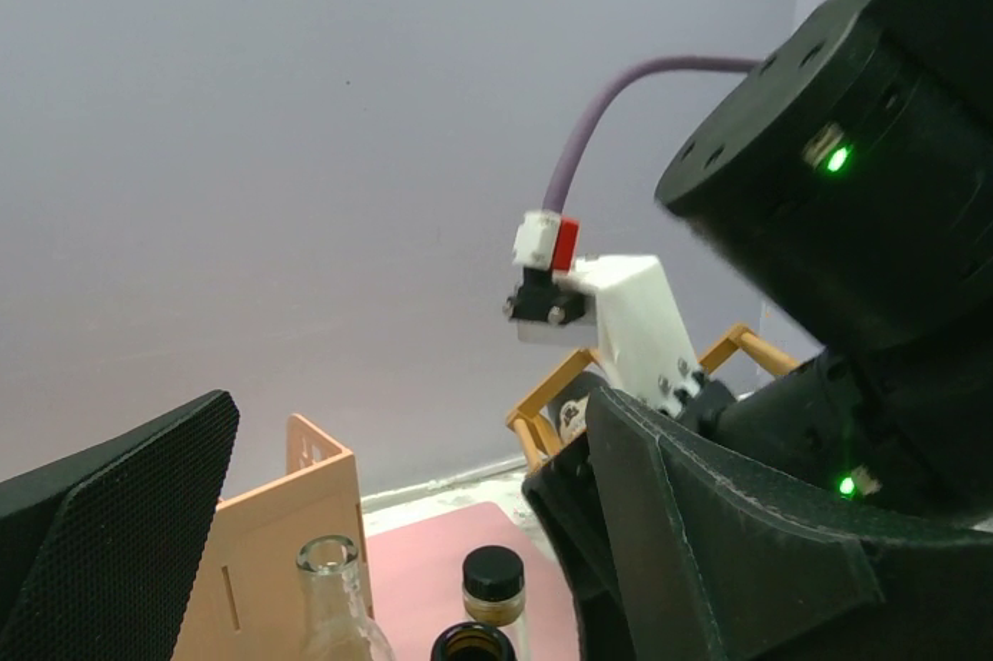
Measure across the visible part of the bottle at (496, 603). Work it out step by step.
Real size ≈ 2.6 cm
Edges: (465, 606), (523, 601)
Apparent size = sqrt((523 - 465)^2 + (606 - 601)^2) = 58 px
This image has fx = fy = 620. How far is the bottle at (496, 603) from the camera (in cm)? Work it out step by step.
Depth = focal length * real size / apparent size = 620 * 2.6 / 58 = 27.8 cm
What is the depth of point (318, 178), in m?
0.66
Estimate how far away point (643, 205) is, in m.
0.82
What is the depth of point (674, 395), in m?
0.22
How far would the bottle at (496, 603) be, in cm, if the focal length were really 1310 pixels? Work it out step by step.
Depth = focal length * real size / apparent size = 1310 * 2.6 / 58 = 58.7 cm
